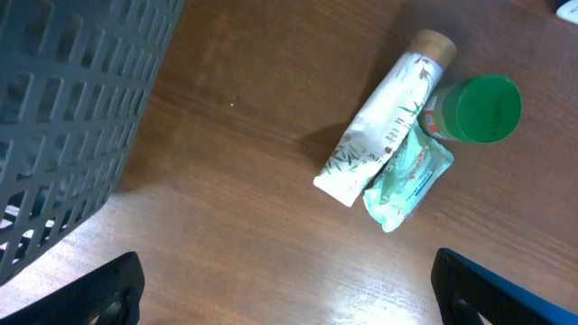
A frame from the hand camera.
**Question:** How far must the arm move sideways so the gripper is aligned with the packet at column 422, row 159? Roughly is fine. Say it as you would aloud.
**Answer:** Fifteen centimetres to the right.

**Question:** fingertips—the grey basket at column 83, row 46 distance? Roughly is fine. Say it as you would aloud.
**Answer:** Eighteen centimetres.

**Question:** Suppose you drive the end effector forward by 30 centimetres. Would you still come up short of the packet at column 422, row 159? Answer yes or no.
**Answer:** No.

